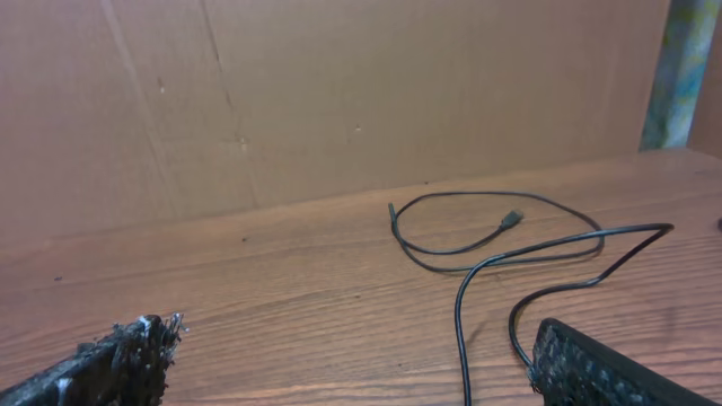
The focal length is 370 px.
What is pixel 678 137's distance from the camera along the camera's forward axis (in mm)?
601

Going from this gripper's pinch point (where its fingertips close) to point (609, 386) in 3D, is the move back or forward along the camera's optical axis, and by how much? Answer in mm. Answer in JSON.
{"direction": "back", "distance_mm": 26}

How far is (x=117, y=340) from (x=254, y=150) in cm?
55.4

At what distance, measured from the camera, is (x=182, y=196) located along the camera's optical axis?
2.081 feet

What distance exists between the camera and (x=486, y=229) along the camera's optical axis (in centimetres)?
46.6

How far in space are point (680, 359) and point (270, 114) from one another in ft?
1.808

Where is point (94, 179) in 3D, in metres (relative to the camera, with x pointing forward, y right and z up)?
(0.619, -0.450, 0.036)

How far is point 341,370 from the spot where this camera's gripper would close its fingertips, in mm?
239

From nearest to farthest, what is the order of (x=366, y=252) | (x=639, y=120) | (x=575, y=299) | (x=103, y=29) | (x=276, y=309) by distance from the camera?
1. (x=575, y=299)
2. (x=276, y=309)
3. (x=366, y=252)
4. (x=103, y=29)
5. (x=639, y=120)

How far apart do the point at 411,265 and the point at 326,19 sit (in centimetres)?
36.6

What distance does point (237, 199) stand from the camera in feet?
2.092

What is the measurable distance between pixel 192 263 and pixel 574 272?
0.469 m

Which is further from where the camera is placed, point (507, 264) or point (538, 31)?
point (538, 31)

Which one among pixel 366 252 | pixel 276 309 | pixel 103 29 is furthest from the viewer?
pixel 103 29

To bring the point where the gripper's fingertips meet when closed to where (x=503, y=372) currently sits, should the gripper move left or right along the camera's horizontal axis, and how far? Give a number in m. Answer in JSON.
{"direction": "right", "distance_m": 0.113}

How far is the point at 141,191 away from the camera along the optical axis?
629 mm

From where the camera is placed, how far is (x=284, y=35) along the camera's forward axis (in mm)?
534

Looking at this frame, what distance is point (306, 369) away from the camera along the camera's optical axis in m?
0.314

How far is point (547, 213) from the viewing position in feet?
1.563

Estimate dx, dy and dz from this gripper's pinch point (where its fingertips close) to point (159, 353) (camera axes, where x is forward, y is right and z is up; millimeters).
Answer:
(-8, -47, -2)

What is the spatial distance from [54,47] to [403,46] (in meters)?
0.515

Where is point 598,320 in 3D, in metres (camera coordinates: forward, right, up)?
(0.310, 0.205, -0.102)

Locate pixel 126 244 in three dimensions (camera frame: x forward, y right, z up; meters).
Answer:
(0.589, -0.374, -0.070)

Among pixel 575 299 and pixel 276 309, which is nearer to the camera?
pixel 575 299

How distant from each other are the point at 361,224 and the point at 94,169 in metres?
0.466

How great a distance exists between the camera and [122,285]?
479 millimetres

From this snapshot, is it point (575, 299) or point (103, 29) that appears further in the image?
point (103, 29)
